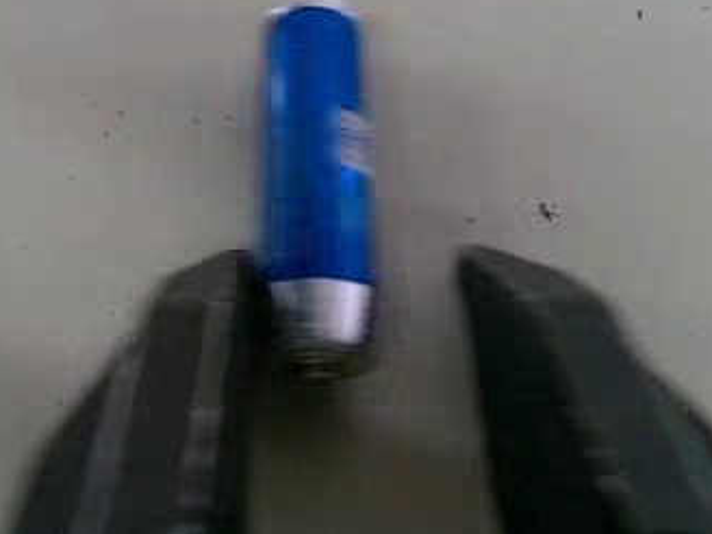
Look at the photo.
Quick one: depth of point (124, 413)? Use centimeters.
6.6 centimeters.

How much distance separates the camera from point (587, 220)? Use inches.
4.6 inches.

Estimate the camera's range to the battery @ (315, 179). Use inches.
3.9 inches.

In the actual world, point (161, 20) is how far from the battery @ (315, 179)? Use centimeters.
4.3 centimeters.

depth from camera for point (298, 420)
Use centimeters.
9.9 centimeters.

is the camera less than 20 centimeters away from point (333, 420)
Yep.

